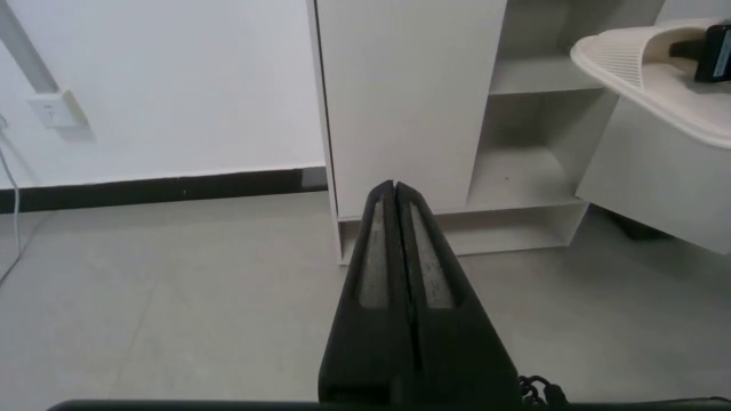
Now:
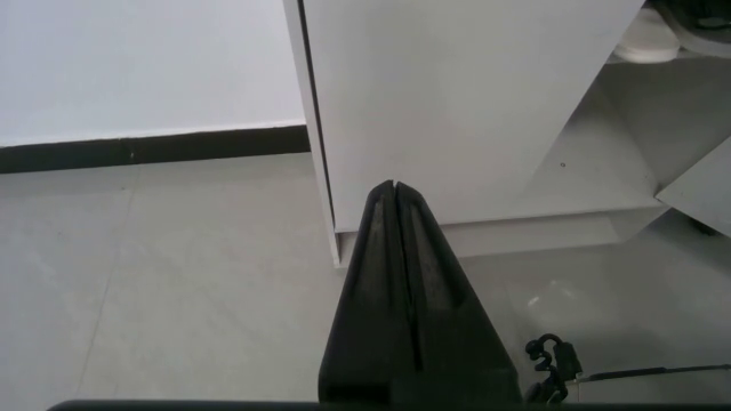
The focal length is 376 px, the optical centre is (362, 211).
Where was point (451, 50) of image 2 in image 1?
[402, 75]
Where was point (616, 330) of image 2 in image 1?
[568, 307]
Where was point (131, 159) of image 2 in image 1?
[184, 195]
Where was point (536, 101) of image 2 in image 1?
[459, 109]
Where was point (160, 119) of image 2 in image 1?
[211, 162]
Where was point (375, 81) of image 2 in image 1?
[361, 94]
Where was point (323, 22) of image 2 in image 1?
[332, 58]
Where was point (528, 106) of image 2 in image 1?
[456, 113]
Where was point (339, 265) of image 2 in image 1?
[343, 262]
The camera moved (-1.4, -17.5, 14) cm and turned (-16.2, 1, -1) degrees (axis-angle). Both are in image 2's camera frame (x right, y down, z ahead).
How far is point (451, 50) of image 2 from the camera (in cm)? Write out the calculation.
Same point in image 1: (402, 75)
Lens distortion: small
Corrected for the turn = (402, 75) rotated by (16.2, -1, 1) degrees = (405, -62)
Disparity in y = -62 - 50 = -112 px
Pixels from centre = -62 - 211 = -273 px
Depth = (focal length · move down - pixels from centre · move ahead) / disparity = (376 · (-17.5) - (-273) · 14) / (-112) = (-6580 - (-3822)) / (-112) = -2758 / (-112) = 24.6 cm
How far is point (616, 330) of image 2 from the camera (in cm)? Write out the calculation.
Same point in image 1: (568, 307)
Lens distortion: small
Corrected for the turn = (568, 307) rotated by (16.2, -1, 1) degrees = (552, 202)
Disparity in y = 202 - 330 = -128 px
Pixels from centre = 202 - 211 = -9 px
Depth = (focal length · move down - pixels from centre · move ahead) / disparity = (376 · (-17.5) - (-9) · 14) / (-128) = (-6580 - (-126)) / (-128) = -6454 / (-128) = 50.4 cm
